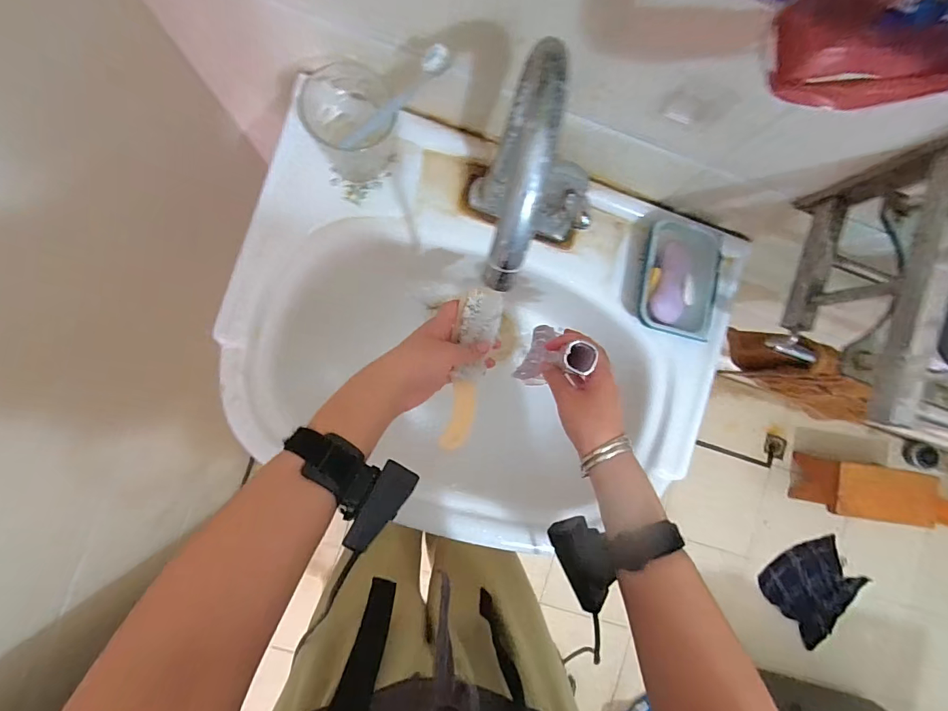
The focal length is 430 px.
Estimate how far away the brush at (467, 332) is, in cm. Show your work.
Opposite edges: (486, 287), (450, 450)
Physical size across the line of sight ≈ 17.7 cm
Size in the image = sqrt((486 - 450)^2 + (450 - 287)^2) = 167 px
Depth = focal length * physical size / size in the image = 430 * 17.7 / 167 = 45.6 cm
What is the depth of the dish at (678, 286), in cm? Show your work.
Opposite edges: (679, 218), (654, 329)
Physical size across the line of sight ≈ 13.8 cm
Size in the image = sqrt((679 - 654)^2 + (329 - 218)^2) = 114 px
Depth = focal length * physical size / size in the image = 430 * 13.8 / 114 = 52.1 cm
